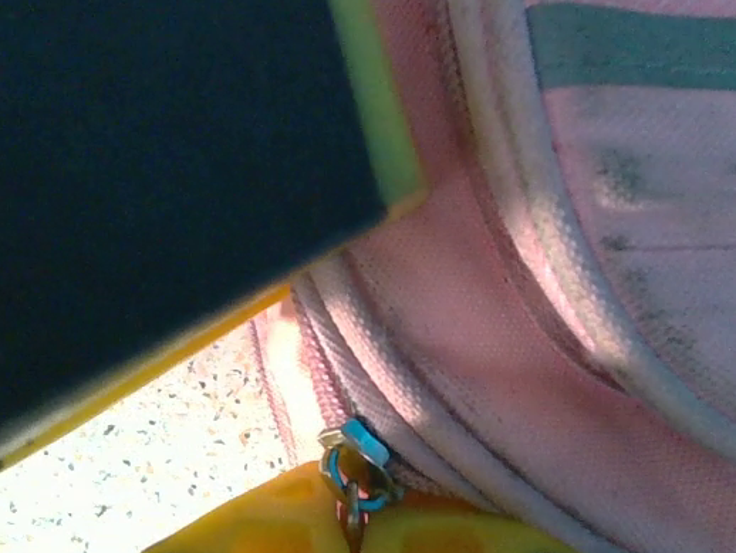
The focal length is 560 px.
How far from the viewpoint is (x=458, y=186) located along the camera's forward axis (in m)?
0.071

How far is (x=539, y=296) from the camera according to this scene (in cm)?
6.9

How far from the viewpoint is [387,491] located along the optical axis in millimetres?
74

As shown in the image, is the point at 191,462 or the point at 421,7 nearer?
the point at 421,7

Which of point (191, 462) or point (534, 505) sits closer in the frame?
point (534, 505)

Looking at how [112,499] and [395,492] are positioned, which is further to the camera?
[112,499]

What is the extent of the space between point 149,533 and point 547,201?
0.582 ft

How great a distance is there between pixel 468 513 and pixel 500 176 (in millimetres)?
43

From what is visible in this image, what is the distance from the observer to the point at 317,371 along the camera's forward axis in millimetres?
70

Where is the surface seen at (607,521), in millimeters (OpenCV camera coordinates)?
(31, 32, 72)

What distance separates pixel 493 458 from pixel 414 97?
0.152 feet

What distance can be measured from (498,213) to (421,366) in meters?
0.021

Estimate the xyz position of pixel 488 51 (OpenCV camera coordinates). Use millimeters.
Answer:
(14, -27, 67)

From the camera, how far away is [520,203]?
2.65 inches

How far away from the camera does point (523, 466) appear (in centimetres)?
7.0

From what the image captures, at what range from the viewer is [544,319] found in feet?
0.229

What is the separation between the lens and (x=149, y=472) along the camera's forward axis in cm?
18.4

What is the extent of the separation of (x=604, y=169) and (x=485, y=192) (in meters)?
0.018

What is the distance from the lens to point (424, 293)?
0.070 metres

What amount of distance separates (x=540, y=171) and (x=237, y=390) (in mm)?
147

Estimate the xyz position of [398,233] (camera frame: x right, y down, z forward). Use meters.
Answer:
(0.004, -0.005, 0.071)
